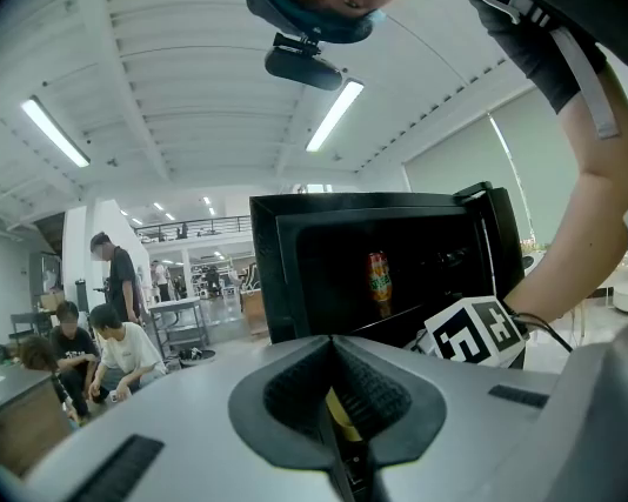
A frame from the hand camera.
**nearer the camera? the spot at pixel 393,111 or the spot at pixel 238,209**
spot at pixel 393,111

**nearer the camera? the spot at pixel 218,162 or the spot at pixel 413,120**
spot at pixel 413,120

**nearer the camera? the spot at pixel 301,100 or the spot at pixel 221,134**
spot at pixel 301,100

